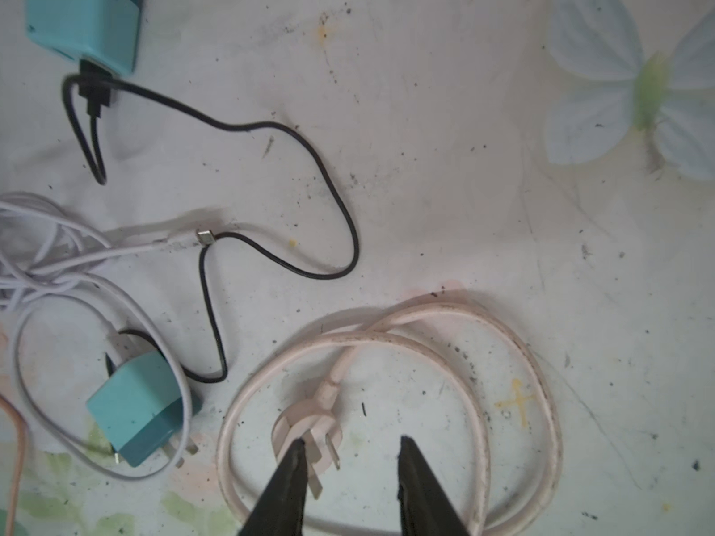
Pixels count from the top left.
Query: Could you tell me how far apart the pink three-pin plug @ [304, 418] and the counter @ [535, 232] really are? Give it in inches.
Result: 5.8 in
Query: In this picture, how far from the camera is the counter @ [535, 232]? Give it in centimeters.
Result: 15.8 cm
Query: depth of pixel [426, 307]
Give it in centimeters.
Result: 15.8 cm
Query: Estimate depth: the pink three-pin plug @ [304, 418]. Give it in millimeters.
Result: 150 mm
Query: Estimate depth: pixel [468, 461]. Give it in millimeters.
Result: 170 mm
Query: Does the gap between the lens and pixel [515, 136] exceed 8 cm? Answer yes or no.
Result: yes
